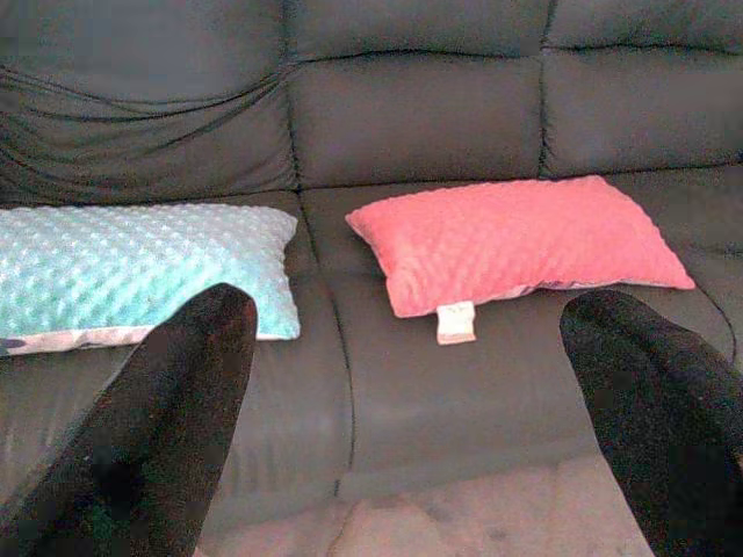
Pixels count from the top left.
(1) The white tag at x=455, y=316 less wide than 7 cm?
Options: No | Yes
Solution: Yes
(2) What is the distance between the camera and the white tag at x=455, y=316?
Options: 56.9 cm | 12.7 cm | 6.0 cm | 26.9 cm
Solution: 56.9 cm
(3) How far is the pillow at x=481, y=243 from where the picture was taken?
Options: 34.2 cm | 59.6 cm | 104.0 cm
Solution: 59.6 cm
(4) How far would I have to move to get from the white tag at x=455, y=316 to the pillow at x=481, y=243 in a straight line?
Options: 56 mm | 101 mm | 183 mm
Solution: 101 mm
